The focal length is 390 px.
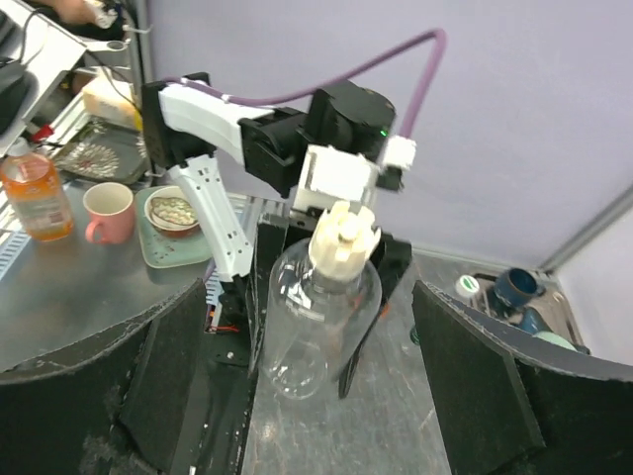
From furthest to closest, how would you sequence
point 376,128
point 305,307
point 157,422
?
point 376,128, point 305,307, point 157,422

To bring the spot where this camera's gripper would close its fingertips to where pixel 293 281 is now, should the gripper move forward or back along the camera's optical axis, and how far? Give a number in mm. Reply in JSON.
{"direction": "forward", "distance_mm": 62}

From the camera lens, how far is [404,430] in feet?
2.17

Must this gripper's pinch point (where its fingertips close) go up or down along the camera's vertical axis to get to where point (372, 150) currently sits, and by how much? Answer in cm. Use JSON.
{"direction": "up", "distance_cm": 9.1}

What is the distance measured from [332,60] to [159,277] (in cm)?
51.2

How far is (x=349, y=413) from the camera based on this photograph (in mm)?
661

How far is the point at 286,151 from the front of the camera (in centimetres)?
36.0

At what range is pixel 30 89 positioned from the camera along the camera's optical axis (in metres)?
0.47

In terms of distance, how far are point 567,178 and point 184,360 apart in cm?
92.5

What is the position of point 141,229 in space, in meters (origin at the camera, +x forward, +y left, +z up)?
(0.766, 0.343, 0.019)

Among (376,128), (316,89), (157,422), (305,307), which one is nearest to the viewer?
(157,422)

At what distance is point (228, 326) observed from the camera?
0.70 m

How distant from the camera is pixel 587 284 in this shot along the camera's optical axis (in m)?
0.92

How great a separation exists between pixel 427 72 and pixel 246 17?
316 millimetres

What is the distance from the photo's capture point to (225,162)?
33.88 inches

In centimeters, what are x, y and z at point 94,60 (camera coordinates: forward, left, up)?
(64.8, 37.3, 30.1)

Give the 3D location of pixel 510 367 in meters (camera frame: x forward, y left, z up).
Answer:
(0.076, -0.039, -0.026)

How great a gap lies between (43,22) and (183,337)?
56.2 centimetres

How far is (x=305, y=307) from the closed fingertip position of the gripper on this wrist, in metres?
0.06

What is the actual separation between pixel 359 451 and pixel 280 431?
0.437ft

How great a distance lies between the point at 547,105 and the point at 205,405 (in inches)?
31.25

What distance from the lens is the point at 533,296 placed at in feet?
2.75

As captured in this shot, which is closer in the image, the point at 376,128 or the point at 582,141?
the point at 376,128

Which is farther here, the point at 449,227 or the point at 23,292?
the point at 449,227

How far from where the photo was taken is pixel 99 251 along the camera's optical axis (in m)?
0.75

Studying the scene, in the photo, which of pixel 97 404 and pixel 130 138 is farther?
pixel 130 138

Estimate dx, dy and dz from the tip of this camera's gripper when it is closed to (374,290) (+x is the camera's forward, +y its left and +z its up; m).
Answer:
(0.078, -0.037, -0.010)
